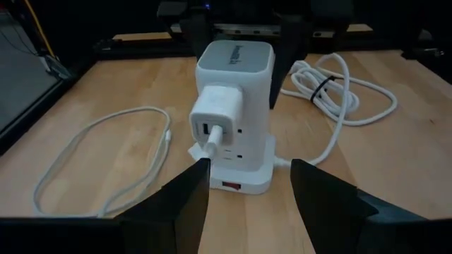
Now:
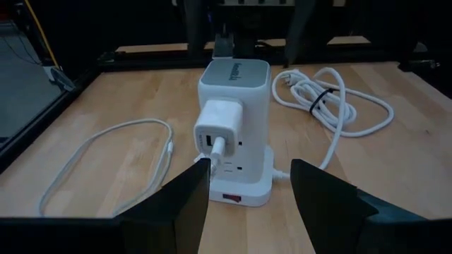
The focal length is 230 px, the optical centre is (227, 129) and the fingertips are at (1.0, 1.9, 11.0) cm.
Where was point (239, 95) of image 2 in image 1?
[239, 81]
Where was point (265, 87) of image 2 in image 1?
[266, 72]
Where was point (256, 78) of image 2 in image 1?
[257, 62]
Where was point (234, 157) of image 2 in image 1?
[233, 146]
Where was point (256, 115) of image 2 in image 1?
[257, 102]
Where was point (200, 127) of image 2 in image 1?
[196, 115]
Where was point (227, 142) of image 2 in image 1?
[225, 131]
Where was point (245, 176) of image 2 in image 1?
[245, 164]
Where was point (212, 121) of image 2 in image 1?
[209, 109]
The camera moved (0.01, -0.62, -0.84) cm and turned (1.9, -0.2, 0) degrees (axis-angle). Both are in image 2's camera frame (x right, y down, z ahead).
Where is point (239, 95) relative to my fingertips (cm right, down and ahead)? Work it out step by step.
Same point in image 1: (239, 81)
Lens distortion: small
With the camera's turn undone = (239, 81) rotated by (-1.9, 0.2, 0) degrees = (240, 89)
Parallax in y = 89 − 95 = -6 px, too small to triangulate
Depth ≈ 17.9 cm
Right of the camera = (x − centre x) × depth ÷ focal length = (239 − 227) × 17.9 ÷ 230 = 0.9 cm
Down from the camera = (y − centre y) × depth ÷ focal length = (95 − 129) × 17.9 ÷ 230 = -2.6 cm
Offset = (right, down, depth) − fingertips = (0.9, -2.6, 17.9) − (1.0, 1.9, 11.0) = (-0.1, -4.5, 6.9) cm
Is that point where the fingertips would close? no
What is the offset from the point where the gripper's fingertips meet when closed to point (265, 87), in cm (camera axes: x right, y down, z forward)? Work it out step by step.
Same point in image 1: (266, 72)
Lens distortion: small
With the camera's turn undone = (266, 72) rotated by (-1.9, 0.2, 0) degrees = (267, 80)
Parallax in y = 80 − 87 = -7 px, too small to triangulate
Depth ≈ 18.0 cm
Right of the camera = (x − centre x) × depth ÷ focal length = (265 − 227) × 18.0 ÷ 230 = 3.0 cm
Down from the camera = (y − centre y) × depth ÷ focal length = (87 − 129) × 18.0 ÷ 230 = -3.3 cm
Offset = (right, down, depth) − fingertips = (3.0, -3.3, 18.0) − (1.0, 1.9, 11.0) = (2.0, -5.2, 7.0) cm
Is that point where the fingertips would close? no
